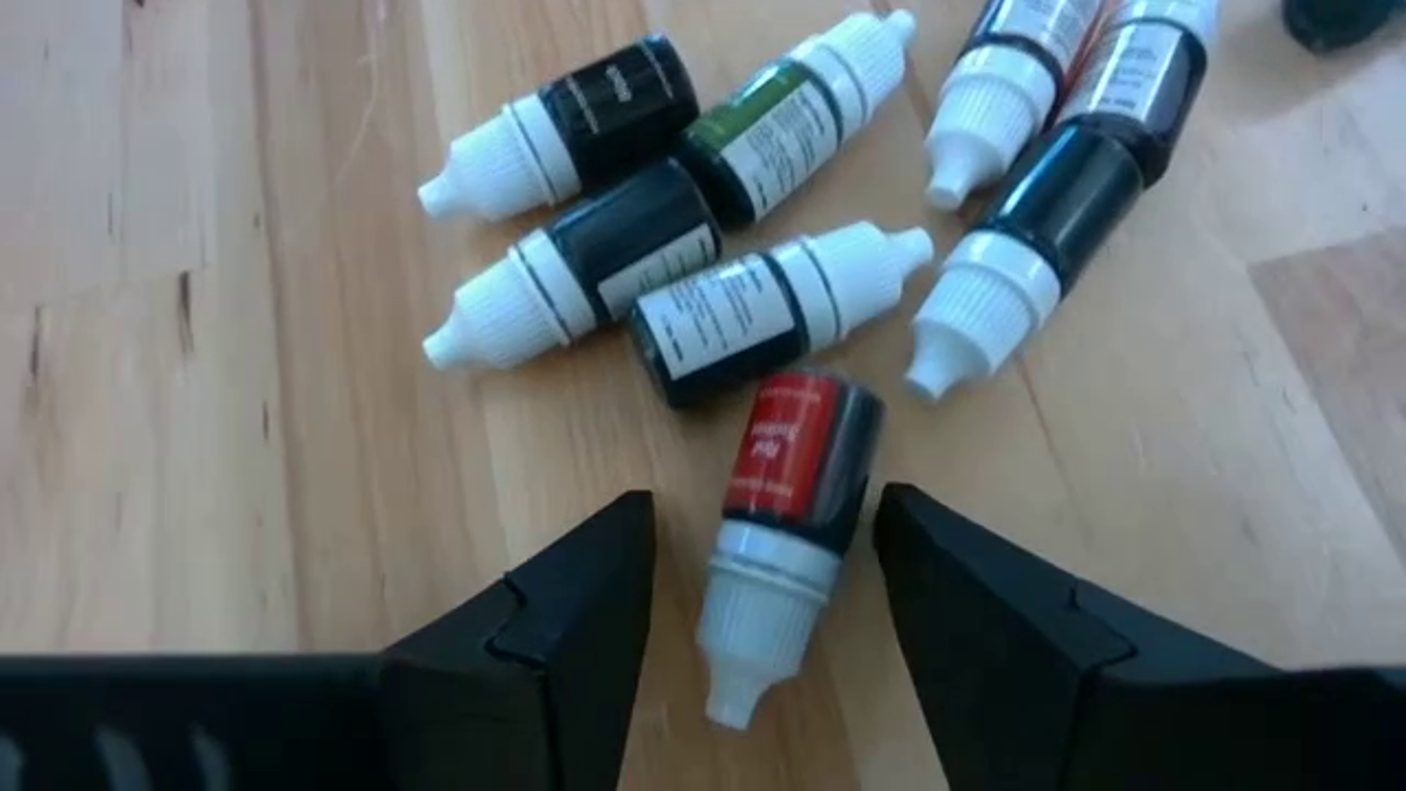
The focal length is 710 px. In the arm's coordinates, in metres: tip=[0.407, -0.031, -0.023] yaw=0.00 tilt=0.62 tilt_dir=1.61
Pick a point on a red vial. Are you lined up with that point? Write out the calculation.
Red vial: at (789, 495)
Spot straight below the gripper: (773, 526)
Offset right in the image: about 0.000 m
Offset up in the image: about 0.001 m
Image right, in the arm's axes = (cos(yaw), sin(yaw)) = (cos(0.00), sin(0.00)) = (1.000, 0.000)
Image up, in the arm's axes = (-sin(yaw), cos(yaw)) = (0.000, 1.000)
Move = offset right * image right + offset up * image up = 0.000 * (1.000, 0.000) + 0.001 * (0.000, 1.000) = (0.000, 0.001) m
Target = tip + move = (0.407, -0.031) + (0.000, 0.001) = (0.407, -0.030) m
Length of the move = sqrt(0.000^2 + 0.001^2) = 0.001 m
Lined up (within 0.02 m)? 0.001 < 0.02, so yes
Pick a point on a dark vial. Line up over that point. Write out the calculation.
Dark vial: at (770, 310)
Spot straight below the gripper: (773, 526)
Offset right in the image: about -0.001 m
Offset up in the image: about 0.026 m
Image right, in the arm's axes = (cos(yaw), sin(yaw)) = (cos(0.00), sin(0.00)) = (1.000, 0.000)
Image up, in the arm's axes = (-sin(yaw), cos(yaw)) = (0.000, 1.000)
Move = offset right * image right + offset up * image up = -0.001 * (1.000, 0.000) + 0.026 * (0.000, 1.000) = (-0.001, 0.026) m
Target = tip + move = (0.407, -0.031) + (-0.001, 0.026) = (0.406, -0.005) m
Length of the move = sqrt((-0.001)^2 + 0.026^2) = 0.026 m
Lined up already (within 0.02 m)? 0.026 >= 0.02, so no
